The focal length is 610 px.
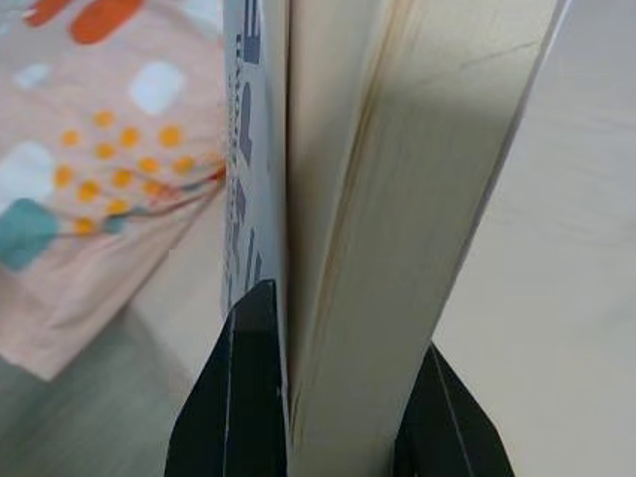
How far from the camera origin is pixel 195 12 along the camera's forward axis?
43.1 centimetres

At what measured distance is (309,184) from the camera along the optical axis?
0.229 feet

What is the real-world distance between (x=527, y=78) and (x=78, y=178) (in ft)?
1.301

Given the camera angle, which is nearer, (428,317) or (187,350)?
(428,317)

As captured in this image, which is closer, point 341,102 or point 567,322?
point 341,102

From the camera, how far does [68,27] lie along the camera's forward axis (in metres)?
0.446

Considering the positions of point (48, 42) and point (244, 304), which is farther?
point (48, 42)

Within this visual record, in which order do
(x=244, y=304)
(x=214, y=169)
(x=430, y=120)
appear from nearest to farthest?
(x=430, y=120), (x=244, y=304), (x=214, y=169)

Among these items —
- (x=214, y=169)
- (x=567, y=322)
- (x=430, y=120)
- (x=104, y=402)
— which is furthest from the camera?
(x=104, y=402)

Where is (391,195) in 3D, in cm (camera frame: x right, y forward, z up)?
(0.7, 6.1, 0.4)

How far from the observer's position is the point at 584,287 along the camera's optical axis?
388 mm

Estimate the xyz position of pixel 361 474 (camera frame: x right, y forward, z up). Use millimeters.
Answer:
(5, 72, -27)

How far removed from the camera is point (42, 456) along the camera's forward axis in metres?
0.850

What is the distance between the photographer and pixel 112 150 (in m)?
0.416

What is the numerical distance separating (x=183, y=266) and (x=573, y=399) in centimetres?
27.2

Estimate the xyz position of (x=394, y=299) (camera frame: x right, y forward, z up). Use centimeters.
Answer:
(0.8, 6.4, -0.6)

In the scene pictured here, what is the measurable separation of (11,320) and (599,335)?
1.260ft

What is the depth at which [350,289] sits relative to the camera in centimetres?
6.3

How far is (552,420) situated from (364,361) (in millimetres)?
322

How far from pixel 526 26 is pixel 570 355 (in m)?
0.346

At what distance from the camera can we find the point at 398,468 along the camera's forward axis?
70 millimetres

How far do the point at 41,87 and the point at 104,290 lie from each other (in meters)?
0.157

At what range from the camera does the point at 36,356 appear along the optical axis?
0.418 meters
